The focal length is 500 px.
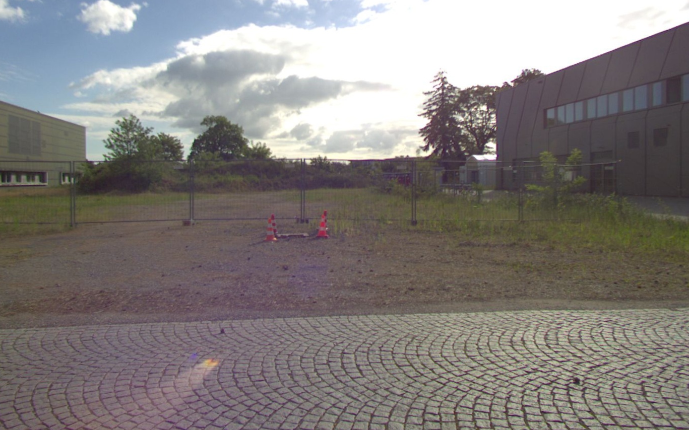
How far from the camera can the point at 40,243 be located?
37.8 feet

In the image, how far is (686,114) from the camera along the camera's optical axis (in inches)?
1190

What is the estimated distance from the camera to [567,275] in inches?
320

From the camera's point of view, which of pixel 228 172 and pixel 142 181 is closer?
pixel 142 181

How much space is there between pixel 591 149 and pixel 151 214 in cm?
3240

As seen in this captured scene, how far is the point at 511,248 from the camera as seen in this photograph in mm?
10841

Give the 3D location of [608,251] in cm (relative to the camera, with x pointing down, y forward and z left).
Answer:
(67, 1047, -522)

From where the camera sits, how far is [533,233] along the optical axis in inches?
536

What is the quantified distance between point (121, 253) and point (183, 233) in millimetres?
3536

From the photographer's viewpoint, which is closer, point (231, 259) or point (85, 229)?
point (231, 259)

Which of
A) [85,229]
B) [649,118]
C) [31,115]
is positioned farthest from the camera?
[31,115]

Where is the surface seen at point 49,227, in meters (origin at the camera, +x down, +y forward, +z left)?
(0.37, 13.87, 8.45)

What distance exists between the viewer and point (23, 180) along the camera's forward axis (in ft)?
196

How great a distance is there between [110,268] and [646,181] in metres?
34.4

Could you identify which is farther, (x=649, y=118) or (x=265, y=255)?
(x=649, y=118)

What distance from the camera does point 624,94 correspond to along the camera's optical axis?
117ft

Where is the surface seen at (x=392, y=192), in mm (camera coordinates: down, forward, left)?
(-1908, 42613, -3941)

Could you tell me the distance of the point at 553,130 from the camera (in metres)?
43.1

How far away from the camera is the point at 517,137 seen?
161ft

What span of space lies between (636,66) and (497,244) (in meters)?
29.4

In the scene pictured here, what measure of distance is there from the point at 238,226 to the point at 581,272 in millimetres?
9514

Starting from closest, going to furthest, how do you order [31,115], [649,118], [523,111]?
[649,118] < [523,111] < [31,115]

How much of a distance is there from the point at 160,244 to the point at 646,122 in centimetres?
3272
